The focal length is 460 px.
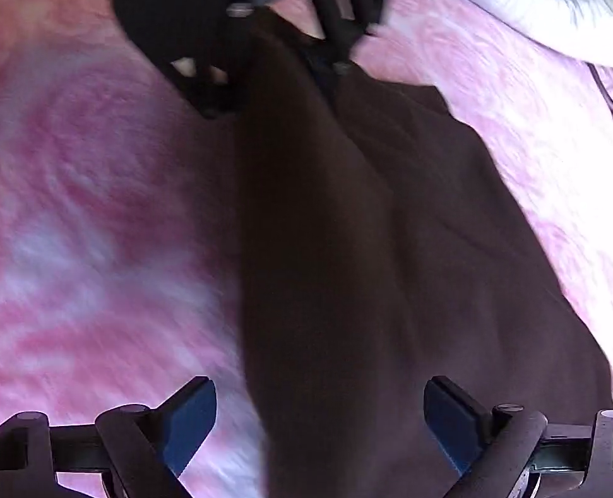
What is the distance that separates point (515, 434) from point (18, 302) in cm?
18.1

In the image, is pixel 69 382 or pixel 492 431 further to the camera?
pixel 69 382

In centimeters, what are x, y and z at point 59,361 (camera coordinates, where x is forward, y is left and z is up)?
(16.1, 9.7, -4.3)

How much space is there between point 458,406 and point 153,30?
0.511 ft

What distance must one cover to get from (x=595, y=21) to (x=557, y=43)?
9.7 cm

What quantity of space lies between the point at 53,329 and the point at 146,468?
0.12 meters

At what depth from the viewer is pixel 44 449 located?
0.07m

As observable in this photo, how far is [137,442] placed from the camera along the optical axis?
7.7 centimetres

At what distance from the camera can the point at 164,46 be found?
160mm

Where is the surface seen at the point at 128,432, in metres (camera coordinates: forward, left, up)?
(0.081, 0.035, -0.035)

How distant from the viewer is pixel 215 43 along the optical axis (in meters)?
0.17

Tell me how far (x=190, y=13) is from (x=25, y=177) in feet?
0.37

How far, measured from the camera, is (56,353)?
16.2 cm

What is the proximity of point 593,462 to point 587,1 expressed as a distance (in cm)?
84.6

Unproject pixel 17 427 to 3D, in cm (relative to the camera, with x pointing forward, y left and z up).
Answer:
(7.5, 5.8, -3.5)

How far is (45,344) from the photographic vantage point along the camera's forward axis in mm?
162

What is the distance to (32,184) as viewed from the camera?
19.1 cm

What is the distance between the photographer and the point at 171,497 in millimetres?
60

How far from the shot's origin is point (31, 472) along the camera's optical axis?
0.195 feet
